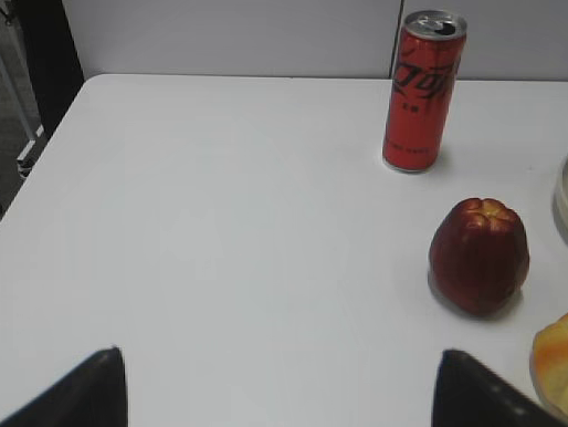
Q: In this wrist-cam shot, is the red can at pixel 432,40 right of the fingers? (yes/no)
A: yes
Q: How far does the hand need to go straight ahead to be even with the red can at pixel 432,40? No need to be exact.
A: 388 millimeters
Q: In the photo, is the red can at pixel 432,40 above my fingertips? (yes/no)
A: yes
